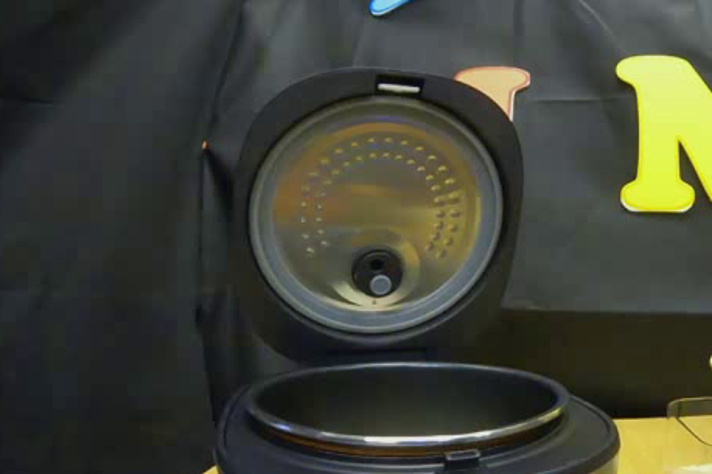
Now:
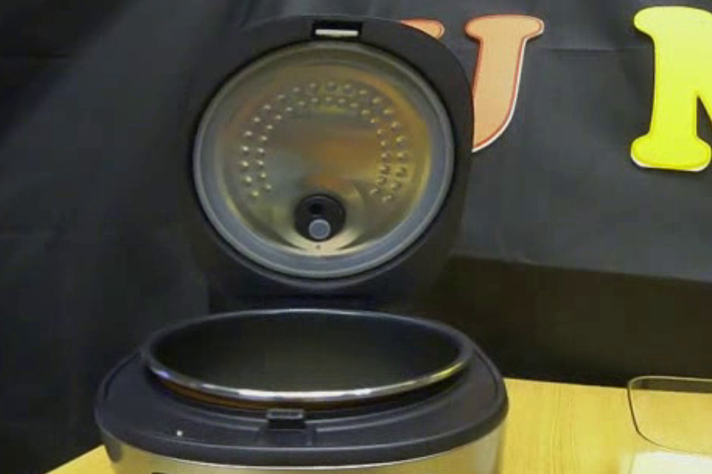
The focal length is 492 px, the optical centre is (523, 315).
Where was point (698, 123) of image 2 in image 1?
[681, 167]
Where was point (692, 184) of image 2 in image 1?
[679, 224]
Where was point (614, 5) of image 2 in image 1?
[596, 55]
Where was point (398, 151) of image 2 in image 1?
[451, 206]
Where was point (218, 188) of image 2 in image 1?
[272, 245]
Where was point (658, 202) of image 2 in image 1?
[650, 243]
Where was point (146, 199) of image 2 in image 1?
[136, 254]
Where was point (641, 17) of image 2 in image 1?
[622, 67]
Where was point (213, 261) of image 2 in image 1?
[270, 320]
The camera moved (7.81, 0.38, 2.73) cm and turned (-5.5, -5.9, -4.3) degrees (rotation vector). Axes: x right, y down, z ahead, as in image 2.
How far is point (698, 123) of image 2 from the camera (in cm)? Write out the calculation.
In image 1: (681, 167)
Lens distortion: too large to triangulate
Depth by eye ≈ 56.1 cm
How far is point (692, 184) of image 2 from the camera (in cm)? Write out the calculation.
In image 1: (679, 224)
Lens distortion: too large to triangulate
Depth by eye ≈ 57.7 cm
